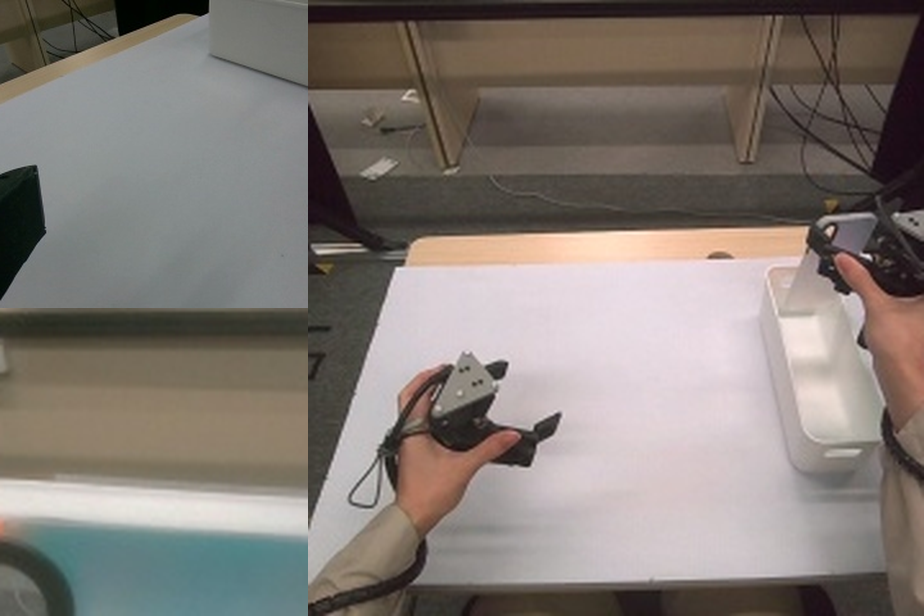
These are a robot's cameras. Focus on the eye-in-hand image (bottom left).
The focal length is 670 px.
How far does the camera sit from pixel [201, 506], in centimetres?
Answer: Roughly 7.4 centimetres.
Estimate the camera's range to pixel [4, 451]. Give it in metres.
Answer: It's roughly 1.736 metres from the lens.
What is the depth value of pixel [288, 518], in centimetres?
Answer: Around 7.4 centimetres.
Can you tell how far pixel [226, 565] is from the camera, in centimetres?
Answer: Its depth is about 7.4 centimetres.
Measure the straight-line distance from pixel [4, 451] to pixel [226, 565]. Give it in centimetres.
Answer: Just about 171.0 centimetres.
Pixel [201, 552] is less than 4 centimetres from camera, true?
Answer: No.
